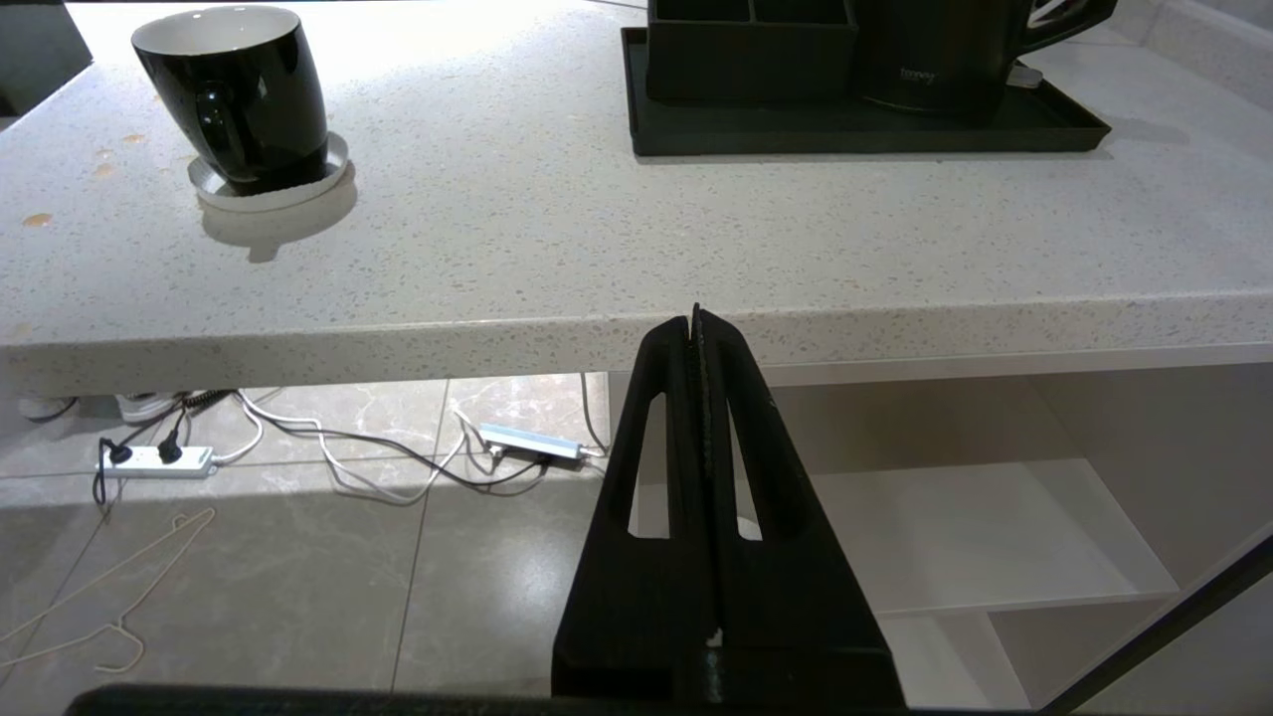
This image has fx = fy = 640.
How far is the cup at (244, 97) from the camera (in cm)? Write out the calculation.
Physical span ≈ 8.3 cm
Opposite edges: (172, 117), (317, 79)
Span in pixels = sqrt((317 - 172)^2 + (117 - 79)^2) = 150 px
Depth = focal length * physical span / span in pixels = 640 * 8.3 / 150 = 35.4 cm
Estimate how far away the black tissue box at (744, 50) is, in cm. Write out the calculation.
Physical span ≈ 15.8 cm
Opposite edges: (648, 50), (852, 50)
Span in pixels = 852 - 648 = 204 px
Depth = focal length * physical span / span in pixels = 640 * 15.8 / 204 = 49.6 cm
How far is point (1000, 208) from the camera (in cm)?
40.0
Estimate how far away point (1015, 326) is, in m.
0.342
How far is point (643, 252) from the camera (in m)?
0.365
